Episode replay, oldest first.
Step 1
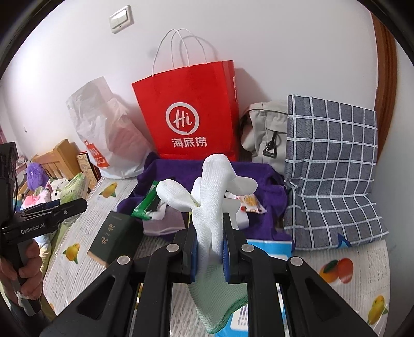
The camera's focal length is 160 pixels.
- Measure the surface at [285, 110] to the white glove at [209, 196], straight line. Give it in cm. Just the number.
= 28.1
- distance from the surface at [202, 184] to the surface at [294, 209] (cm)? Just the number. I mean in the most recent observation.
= 22.8
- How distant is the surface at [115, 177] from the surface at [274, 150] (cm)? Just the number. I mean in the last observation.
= 48.5
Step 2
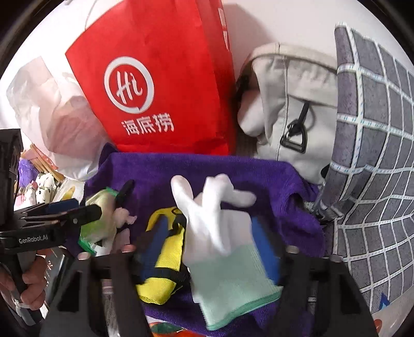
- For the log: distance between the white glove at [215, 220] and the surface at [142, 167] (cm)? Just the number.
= 19.2
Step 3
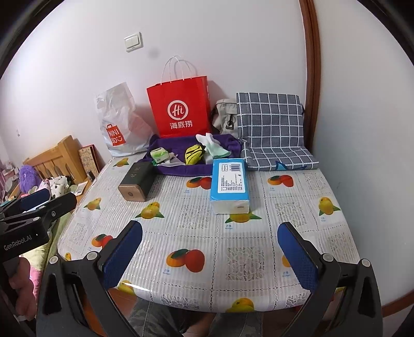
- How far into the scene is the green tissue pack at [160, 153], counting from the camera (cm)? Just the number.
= 56.0
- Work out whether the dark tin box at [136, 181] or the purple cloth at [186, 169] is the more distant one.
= purple cloth
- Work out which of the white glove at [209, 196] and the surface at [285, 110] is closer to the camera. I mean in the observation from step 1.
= white glove at [209, 196]
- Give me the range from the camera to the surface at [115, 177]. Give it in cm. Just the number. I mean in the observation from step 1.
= 46.5
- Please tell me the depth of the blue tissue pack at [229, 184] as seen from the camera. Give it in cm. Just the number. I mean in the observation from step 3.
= 38.3
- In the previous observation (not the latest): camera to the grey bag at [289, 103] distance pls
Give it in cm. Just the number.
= 15.2
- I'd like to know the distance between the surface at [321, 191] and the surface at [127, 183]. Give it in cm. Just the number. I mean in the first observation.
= 54.1
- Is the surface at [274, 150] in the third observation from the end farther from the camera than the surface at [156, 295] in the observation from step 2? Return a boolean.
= true
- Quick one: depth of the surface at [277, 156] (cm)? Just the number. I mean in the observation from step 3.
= 52.0
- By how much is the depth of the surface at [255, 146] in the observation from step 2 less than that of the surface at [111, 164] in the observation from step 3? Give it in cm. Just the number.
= 37.8
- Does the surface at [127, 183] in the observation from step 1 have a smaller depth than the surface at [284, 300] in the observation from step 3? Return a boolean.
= false
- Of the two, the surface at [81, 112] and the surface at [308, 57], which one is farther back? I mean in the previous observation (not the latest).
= surface at [81, 112]
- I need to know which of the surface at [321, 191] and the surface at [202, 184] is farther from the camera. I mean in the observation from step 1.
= surface at [321, 191]
